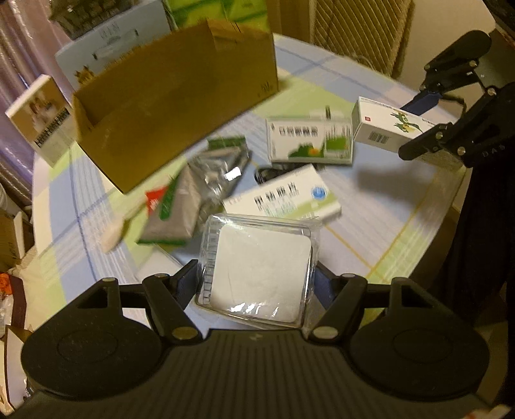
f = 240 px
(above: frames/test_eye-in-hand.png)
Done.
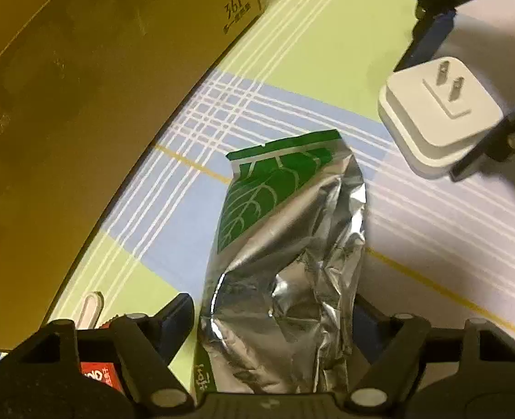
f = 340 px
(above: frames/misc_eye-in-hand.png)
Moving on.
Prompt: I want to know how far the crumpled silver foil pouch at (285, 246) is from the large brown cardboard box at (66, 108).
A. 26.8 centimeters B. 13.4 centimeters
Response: B. 13.4 centimeters

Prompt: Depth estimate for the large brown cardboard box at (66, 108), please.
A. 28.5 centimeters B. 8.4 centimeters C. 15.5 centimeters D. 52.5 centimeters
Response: C. 15.5 centimeters

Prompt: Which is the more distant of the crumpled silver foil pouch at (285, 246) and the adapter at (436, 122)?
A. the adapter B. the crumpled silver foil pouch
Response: A. the adapter

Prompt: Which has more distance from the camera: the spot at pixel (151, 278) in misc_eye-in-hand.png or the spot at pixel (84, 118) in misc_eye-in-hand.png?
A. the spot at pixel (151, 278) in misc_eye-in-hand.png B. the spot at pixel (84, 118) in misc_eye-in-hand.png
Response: A. the spot at pixel (151, 278) in misc_eye-in-hand.png

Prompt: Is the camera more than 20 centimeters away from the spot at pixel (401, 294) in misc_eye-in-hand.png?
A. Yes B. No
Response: B. No

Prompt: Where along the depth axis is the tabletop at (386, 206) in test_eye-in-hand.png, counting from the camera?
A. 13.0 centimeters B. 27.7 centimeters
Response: B. 27.7 centimeters

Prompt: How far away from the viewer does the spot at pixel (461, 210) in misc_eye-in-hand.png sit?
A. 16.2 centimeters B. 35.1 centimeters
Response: A. 16.2 centimeters

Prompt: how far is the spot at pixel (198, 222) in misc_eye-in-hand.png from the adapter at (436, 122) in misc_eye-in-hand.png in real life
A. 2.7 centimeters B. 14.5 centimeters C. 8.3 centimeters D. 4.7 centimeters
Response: B. 14.5 centimeters

